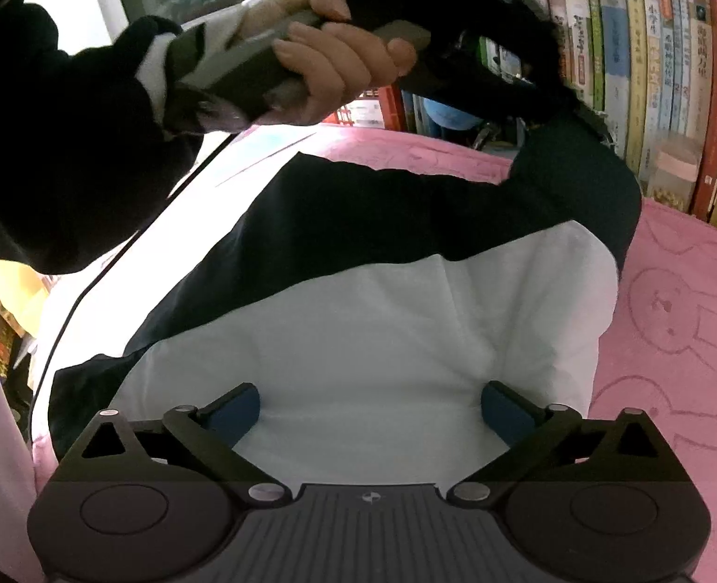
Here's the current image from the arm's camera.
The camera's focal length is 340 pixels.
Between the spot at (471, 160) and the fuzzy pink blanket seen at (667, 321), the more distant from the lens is the spot at (471, 160).
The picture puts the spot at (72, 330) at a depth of 31 centimeters.
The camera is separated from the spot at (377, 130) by 41 centimeters.
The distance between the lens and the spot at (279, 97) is 15 centimeters.
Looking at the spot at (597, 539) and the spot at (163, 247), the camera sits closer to the spot at (597, 539).
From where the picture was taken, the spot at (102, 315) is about 30 centimeters away.
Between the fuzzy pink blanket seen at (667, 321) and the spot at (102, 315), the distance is 49 centimeters.
